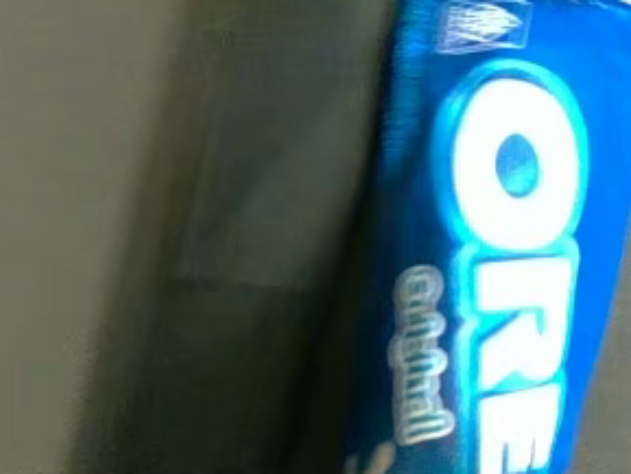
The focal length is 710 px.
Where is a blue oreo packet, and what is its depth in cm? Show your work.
Position in the image: (536, 33)
Edge pixels: (360, 330), (593, 363)
Apparent size = √((593 - 360)² + (363 - 330)²) = 235 px
Actual size ≈ 4.5 cm
Distance = focal length · actual size / apparent size = 710 · 4.5 / 235 = 13.6 cm
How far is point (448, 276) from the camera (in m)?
0.127
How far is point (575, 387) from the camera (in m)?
0.135
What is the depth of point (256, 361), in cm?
17.8
